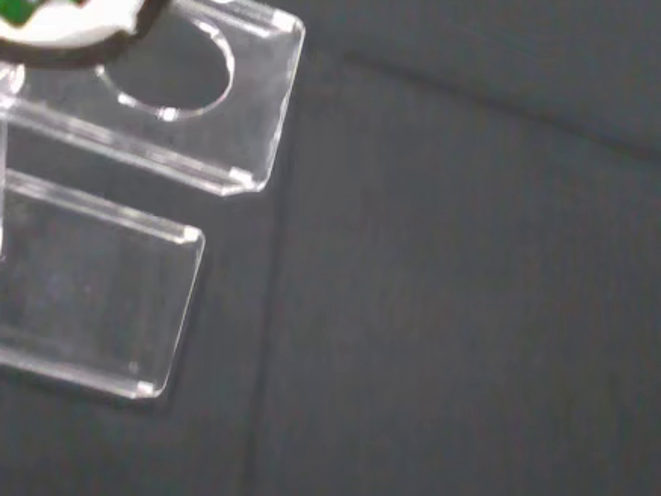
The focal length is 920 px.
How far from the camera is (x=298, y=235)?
0.521 metres

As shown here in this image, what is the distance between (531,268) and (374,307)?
0.374 feet

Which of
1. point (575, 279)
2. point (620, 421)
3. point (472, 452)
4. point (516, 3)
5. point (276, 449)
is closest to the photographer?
point (276, 449)

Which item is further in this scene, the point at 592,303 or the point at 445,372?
the point at 592,303

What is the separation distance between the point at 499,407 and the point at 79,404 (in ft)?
0.746

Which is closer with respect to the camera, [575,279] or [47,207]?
[47,207]

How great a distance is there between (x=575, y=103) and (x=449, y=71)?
9.7 cm

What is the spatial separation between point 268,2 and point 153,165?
15.2cm

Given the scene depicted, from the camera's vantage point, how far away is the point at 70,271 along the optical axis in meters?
0.465

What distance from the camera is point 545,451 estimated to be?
1.676 feet

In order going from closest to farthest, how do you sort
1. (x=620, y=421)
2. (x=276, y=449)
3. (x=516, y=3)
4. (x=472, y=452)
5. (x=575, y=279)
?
1. (x=276, y=449)
2. (x=472, y=452)
3. (x=620, y=421)
4. (x=575, y=279)
5. (x=516, y=3)

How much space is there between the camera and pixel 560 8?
2.263ft

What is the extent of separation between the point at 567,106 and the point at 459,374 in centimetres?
23.2

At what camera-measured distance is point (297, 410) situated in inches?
18.57

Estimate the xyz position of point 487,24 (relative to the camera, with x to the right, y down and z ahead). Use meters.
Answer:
(0.110, -0.156, 0.654)

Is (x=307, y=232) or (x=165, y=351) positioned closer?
(x=165, y=351)

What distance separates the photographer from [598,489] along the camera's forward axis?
0.511 meters

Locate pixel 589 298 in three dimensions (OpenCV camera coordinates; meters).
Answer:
(0.161, 0.032, 0.573)

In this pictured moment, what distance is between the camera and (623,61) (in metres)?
0.687

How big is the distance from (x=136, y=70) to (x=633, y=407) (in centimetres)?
35.0

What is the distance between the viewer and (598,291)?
0.578 meters

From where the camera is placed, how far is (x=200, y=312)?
0.479 m

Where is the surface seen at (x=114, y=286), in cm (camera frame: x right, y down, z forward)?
(-10.9, 2.0, 47.0)
